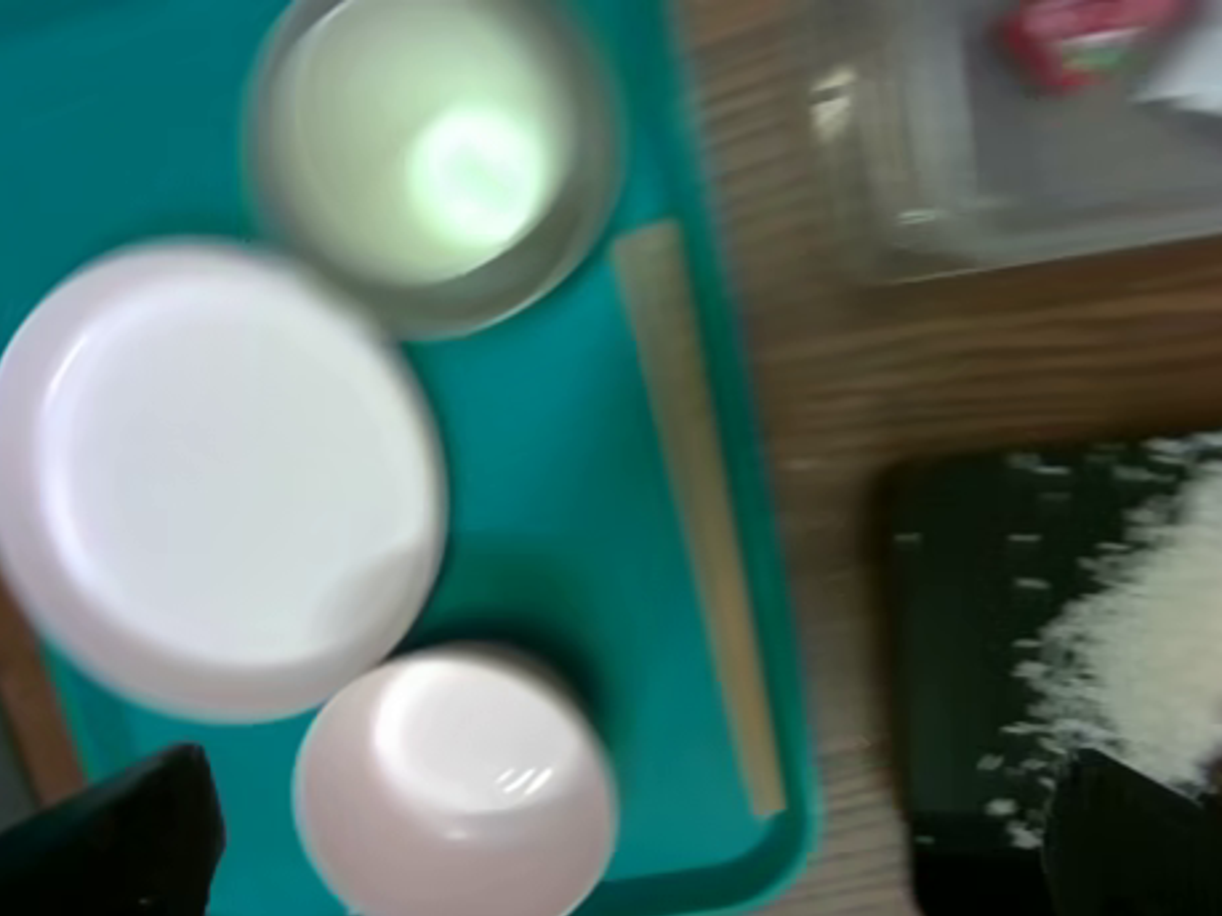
Side to side, the width of the white bowl located at (214, 488) is about 0.18 meters.
As far as I can tell, the pale round cup located at (456, 802) is 0.36 meters from the camera.
